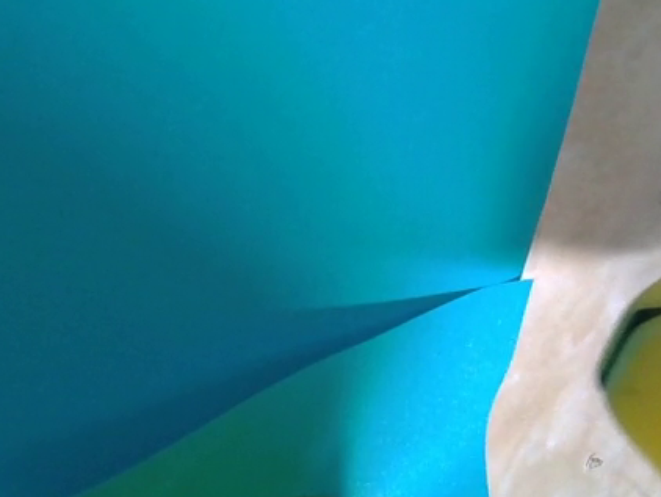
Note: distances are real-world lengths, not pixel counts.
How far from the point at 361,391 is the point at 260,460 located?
18 millimetres

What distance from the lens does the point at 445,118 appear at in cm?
8.0

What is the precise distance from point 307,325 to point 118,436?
1.01 inches

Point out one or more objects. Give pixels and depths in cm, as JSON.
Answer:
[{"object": "paper", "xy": [165, 157], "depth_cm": 5.8}]

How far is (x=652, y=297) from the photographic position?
0.254 ft

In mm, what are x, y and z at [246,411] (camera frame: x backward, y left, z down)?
(-75, 10, 20)

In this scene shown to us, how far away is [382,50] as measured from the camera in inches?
2.78

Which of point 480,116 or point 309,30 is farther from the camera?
point 480,116

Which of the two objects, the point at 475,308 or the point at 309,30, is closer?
the point at 309,30

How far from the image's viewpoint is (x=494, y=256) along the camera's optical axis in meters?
0.098

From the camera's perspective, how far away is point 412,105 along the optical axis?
0.076 m

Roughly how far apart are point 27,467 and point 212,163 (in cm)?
3.5

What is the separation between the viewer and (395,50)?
0.235ft

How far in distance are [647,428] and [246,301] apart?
52 millimetres

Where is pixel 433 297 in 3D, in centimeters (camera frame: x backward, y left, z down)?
(-9.1, -1.5, 0.7)

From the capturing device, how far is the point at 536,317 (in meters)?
0.113

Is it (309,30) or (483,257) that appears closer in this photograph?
(309,30)

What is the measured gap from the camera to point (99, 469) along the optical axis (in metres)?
0.064
